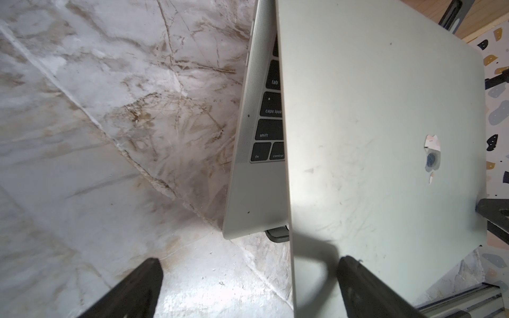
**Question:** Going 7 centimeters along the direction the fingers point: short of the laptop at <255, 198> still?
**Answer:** yep

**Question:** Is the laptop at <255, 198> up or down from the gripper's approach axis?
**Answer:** down

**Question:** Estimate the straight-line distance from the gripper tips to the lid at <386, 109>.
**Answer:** approximately 12.3 centimeters

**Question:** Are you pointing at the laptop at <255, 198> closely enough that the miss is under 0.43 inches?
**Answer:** nope

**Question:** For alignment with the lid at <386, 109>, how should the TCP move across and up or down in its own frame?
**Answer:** 8.7 centimeters to the right; 6.6 centimeters up

